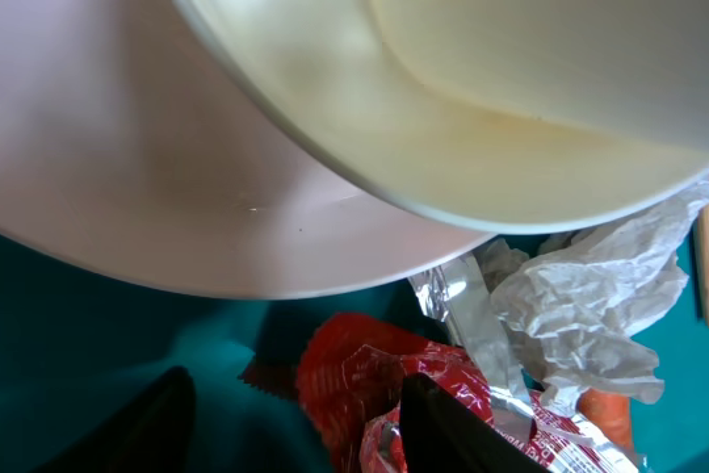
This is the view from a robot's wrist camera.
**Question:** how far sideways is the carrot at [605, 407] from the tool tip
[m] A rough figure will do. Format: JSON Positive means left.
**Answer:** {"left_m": -0.09}

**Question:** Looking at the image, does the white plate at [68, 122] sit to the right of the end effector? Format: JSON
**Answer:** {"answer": false}

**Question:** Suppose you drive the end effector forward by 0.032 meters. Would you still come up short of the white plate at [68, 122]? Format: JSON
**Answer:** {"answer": false}

